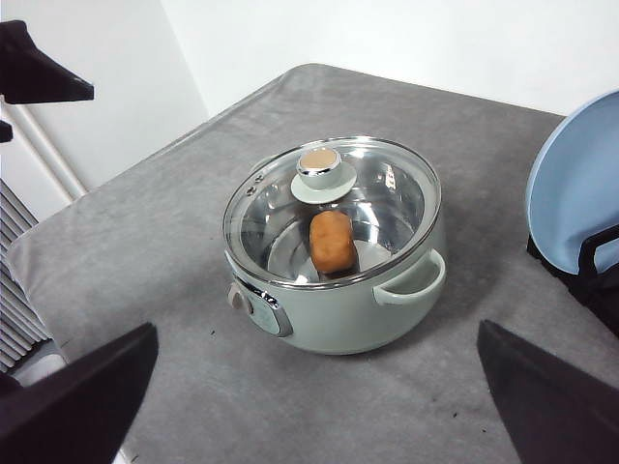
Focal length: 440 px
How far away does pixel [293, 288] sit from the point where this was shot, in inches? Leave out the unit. 16.0
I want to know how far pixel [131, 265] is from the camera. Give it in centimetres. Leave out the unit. 68.4
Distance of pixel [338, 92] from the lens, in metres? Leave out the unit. 0.952
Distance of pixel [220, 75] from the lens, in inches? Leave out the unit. 58.2
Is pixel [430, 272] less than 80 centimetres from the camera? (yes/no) yes
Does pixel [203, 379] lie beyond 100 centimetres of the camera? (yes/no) no
